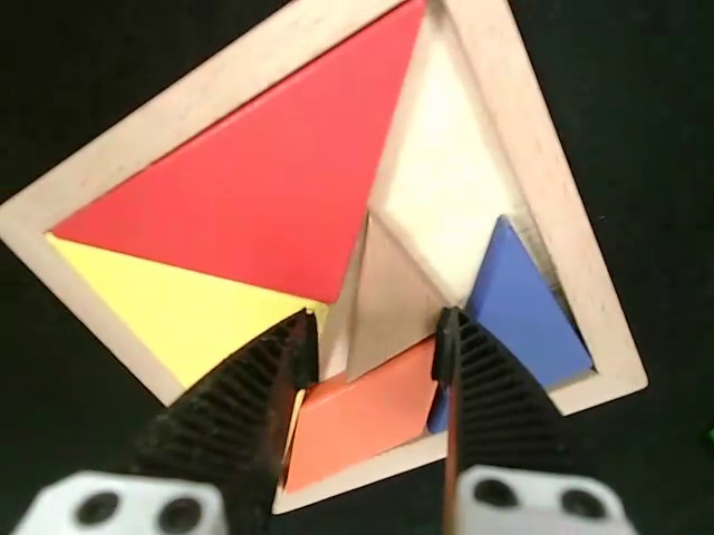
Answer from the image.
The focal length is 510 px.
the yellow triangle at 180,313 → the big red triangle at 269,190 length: 44 millimetres
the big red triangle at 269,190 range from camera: 113 millimetres
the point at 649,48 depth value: 103 millimetres
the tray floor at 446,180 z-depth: 117 millimetres
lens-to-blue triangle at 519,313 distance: 128 millimetres
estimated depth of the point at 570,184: 115 millimetres
